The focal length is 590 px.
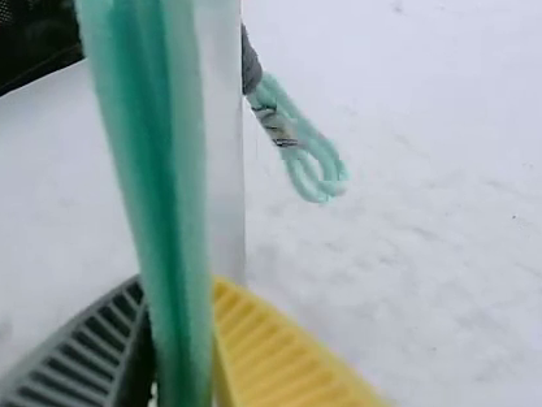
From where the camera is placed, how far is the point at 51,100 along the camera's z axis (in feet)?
1.55

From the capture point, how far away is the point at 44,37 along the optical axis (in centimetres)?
63.3

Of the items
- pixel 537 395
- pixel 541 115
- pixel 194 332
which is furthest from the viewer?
pixel 541 115

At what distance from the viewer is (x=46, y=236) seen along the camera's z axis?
362mm

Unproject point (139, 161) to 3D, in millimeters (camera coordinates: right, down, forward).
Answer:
(-26, -8, 113)

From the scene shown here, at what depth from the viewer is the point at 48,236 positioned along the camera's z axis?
0.36m

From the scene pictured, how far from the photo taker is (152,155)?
0.11 meters

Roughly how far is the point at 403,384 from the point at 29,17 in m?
0.53

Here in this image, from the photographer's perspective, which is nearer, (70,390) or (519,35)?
(70,390)

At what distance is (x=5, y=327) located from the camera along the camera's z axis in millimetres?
315

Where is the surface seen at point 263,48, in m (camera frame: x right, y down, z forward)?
(-0.006, -0.135, 0.508)

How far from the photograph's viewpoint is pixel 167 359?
124 millimetres

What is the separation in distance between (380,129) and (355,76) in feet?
0.23

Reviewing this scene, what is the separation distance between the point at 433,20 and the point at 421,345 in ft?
1.08

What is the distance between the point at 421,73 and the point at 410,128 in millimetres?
70

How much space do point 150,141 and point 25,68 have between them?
60.4cm

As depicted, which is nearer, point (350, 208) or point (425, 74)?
point (350, 208)

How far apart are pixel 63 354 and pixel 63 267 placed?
253 millimetres

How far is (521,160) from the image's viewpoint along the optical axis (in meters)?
0.39

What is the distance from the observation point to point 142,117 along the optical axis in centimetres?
11.0

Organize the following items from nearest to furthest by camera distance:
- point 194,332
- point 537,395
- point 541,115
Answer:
point 194,332
point 537,395
point 541,115

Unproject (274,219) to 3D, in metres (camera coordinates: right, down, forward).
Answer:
(0.002, 0.009, 0.362)
